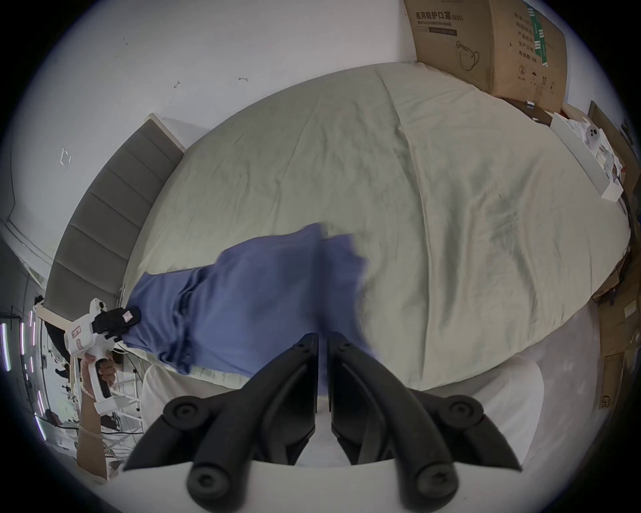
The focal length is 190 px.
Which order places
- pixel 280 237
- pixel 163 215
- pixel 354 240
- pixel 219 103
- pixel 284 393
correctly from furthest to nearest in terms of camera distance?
1. pixel 219 103
2. pixel 163 215
3. pixel 280 237
4. pixel 354 240
5. pixel 284 393

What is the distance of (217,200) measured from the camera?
1.238ft

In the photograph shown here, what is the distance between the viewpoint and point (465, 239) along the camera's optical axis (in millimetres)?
175

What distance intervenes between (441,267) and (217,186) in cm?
48.9

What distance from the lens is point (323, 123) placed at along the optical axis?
0.38 m

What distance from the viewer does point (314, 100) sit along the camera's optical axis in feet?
1.57

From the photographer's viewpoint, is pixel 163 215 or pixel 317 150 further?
pixel 163 215

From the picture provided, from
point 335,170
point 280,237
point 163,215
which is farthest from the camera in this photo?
point 163,215

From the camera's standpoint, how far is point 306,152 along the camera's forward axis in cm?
33.7

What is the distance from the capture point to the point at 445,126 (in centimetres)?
25.9

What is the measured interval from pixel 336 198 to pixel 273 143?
0.913 feet

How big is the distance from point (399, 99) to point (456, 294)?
476 millimetres

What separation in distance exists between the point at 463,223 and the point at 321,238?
0.584 feet

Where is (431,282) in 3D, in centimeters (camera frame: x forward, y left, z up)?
(17.3, -11.4, -2.6)

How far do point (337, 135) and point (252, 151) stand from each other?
234mm

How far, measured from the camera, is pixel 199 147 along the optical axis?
74.4 centimetres

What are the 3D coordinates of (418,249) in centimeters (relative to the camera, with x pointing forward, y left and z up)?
(19.2, -10.8, 0.8)

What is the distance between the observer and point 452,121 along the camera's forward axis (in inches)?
10.23

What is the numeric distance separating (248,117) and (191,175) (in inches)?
13.87

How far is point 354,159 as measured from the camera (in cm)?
28.4

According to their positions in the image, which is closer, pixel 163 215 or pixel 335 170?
pixel 335 170

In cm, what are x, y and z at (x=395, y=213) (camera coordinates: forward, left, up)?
(21.9, -9.3, 5.4)

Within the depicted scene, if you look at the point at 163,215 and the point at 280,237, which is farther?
the point at 163,215
